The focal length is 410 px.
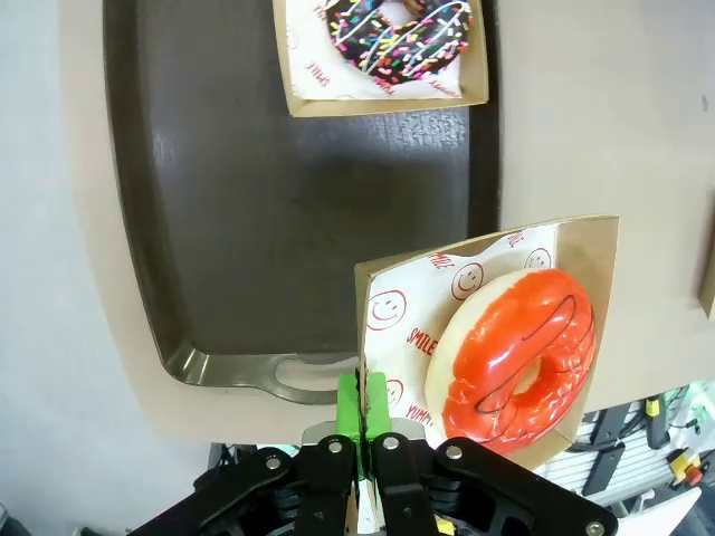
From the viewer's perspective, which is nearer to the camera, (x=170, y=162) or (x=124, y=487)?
(x=170, y=162)

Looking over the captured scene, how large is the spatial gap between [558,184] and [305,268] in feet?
0.72

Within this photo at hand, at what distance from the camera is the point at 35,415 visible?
1.56 metres

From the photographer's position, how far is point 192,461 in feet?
5.43

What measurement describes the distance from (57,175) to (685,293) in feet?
5.42

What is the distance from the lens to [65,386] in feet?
4.86

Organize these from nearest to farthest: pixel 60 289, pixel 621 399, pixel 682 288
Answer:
pixel 682 288 < pixel 621 399 < pixel 60 289

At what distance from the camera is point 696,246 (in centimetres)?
32.4

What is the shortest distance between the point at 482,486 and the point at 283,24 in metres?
0.27

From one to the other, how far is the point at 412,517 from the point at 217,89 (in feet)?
0.96

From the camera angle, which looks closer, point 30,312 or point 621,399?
point 621,399

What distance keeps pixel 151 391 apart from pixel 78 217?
193 mm

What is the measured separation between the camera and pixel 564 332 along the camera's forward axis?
15.5 centimetres

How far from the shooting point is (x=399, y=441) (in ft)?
0.33

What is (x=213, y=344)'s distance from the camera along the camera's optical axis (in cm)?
35.0

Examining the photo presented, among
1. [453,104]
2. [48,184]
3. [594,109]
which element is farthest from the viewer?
[48,184]

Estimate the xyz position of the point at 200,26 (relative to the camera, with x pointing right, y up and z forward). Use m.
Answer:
(-0.117, 0.185, 0.247)

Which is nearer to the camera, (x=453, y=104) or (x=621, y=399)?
(x=453, y=104)

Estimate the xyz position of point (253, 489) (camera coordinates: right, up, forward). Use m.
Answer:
(-0.024, -0.051, 0.084)

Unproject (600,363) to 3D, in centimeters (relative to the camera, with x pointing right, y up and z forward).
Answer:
(26.4, -9.8, 37.6)

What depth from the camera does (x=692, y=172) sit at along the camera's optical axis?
0.966ft

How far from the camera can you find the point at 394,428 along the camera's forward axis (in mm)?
114

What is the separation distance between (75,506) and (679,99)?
3191 mm
